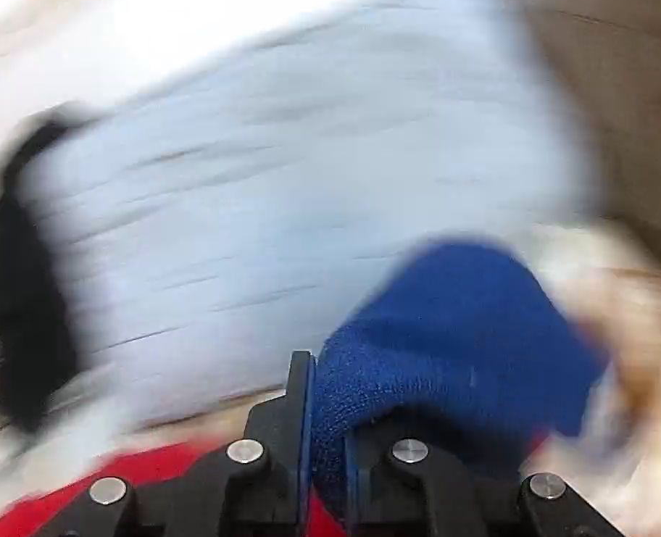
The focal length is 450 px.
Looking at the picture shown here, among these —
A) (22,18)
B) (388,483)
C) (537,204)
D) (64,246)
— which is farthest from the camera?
(22,18)

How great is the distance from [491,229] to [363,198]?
0.383 ft

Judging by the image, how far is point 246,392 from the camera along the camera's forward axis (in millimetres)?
392

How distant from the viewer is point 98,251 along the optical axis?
0.420 m

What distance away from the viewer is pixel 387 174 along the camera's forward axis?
0.391 m

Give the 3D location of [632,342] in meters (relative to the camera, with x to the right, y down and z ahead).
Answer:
(0.217, 0.056, 0.266)

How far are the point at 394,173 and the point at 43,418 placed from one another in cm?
52.8

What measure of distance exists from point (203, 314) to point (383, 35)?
12.73 inches

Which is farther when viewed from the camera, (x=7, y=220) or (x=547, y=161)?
(x=7, y=220)

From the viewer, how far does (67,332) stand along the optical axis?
525mm

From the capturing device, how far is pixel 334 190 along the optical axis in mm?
395

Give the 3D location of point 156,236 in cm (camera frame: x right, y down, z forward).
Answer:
(-16.8, -3.0, 41.0)

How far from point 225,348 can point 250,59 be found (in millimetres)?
289

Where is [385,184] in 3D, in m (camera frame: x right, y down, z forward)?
(0.049, -0.074, 0.390)

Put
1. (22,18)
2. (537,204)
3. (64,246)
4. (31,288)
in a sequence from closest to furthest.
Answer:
(537,204), (64,246), (31,288), (22,18)

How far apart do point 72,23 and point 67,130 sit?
21.7cm

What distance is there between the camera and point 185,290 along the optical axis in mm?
394

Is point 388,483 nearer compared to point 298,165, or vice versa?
point 388,483

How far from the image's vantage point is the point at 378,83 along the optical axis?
40.5cm

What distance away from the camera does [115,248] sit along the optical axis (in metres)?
0.416

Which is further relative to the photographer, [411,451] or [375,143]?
[375,143]

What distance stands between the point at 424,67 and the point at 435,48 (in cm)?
2.6

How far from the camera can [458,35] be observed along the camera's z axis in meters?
0.398
